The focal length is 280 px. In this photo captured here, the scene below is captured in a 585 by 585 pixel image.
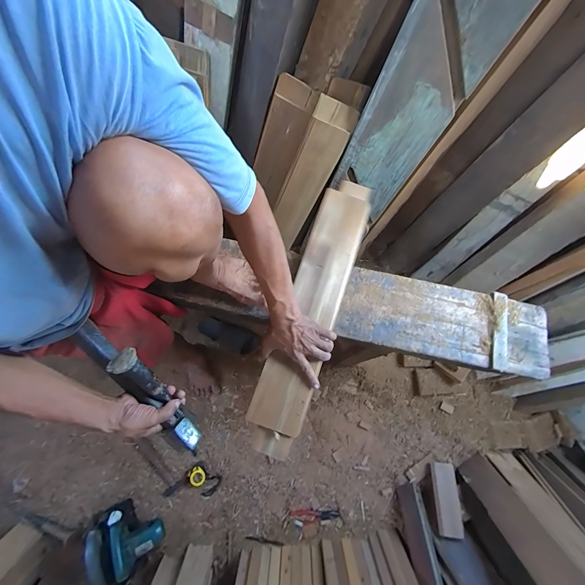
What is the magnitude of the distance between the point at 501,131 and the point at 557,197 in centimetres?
24.9

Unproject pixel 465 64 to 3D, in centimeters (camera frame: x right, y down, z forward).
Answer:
(35.4, -46.6, 57.5)

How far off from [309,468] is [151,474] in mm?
617

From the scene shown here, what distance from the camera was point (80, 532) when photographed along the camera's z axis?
1.091m

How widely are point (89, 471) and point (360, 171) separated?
1.474 m

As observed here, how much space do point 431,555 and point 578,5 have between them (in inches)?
57.51

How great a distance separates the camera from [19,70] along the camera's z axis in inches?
6.70

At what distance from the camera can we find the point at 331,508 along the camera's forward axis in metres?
1.074

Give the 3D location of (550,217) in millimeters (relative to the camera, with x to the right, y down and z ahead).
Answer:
(707, -205, 772)

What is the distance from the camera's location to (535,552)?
0.802m

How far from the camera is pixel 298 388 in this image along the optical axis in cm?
60.1

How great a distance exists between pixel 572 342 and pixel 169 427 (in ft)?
3.967

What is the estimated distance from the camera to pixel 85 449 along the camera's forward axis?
111.5 cm

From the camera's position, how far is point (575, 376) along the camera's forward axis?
3.096ft

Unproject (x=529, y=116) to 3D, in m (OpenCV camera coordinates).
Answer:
(0.544, -0.403, 0.645)

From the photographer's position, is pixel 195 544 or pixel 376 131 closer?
pixel 376 131

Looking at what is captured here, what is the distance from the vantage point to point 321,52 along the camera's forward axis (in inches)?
26.44

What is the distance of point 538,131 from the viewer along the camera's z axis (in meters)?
0.642

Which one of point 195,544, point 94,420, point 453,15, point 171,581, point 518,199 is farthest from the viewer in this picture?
point 195,544

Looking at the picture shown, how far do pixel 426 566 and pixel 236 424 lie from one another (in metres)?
0.790

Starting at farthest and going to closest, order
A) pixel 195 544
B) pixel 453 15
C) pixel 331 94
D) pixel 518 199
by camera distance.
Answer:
pixel 195 544
pixel 518 199
pixel 331 94
pixel 453 15

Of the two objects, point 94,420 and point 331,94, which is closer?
point 94,420

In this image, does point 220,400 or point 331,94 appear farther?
point 220,400
